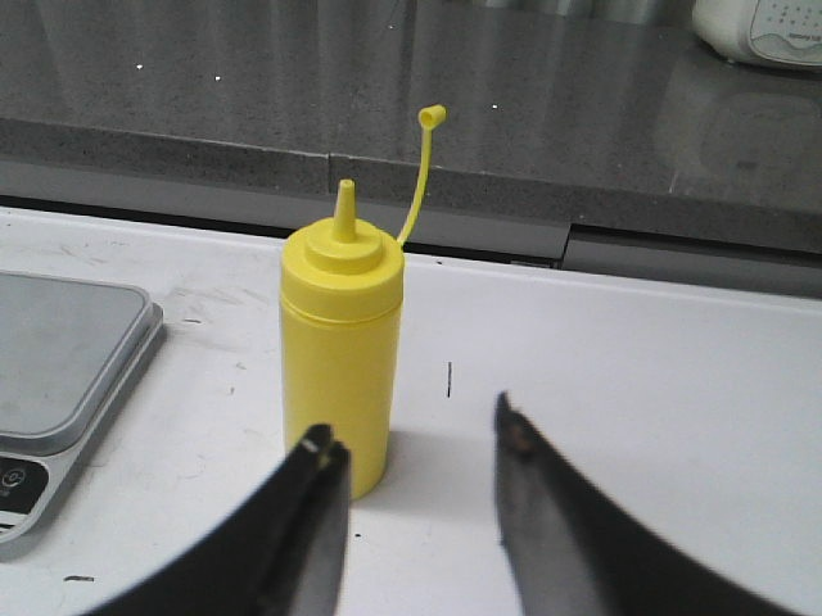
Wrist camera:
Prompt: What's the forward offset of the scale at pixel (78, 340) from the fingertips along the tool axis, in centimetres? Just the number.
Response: 28.6

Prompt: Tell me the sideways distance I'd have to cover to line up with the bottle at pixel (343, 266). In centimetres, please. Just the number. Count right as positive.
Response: -3.3

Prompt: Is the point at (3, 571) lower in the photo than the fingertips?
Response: yes

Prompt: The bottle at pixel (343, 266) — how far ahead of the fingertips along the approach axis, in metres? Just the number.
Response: 0.177

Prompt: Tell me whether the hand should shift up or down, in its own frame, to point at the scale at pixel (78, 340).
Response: down

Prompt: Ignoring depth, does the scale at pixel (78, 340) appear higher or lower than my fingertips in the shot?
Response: higher

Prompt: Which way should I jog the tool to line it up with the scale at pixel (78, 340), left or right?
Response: left

